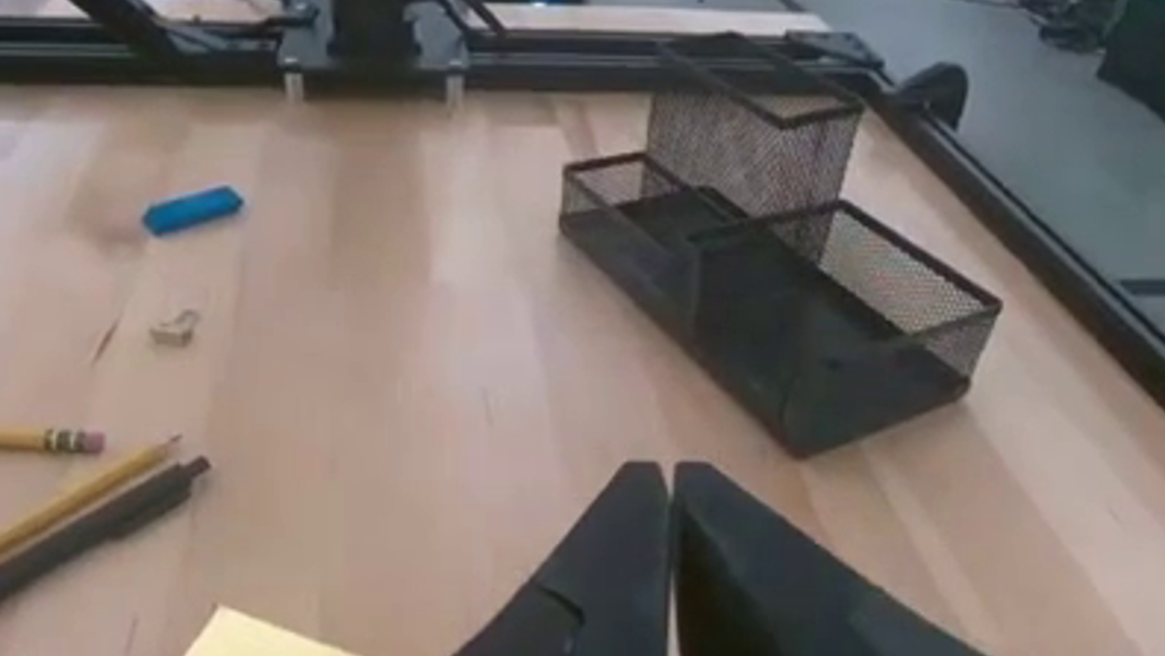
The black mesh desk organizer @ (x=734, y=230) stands 9.3 cm high.
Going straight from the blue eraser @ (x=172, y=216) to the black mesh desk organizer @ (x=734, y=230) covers 28.9 cm.
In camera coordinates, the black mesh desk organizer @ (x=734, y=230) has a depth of 44.9 cm.
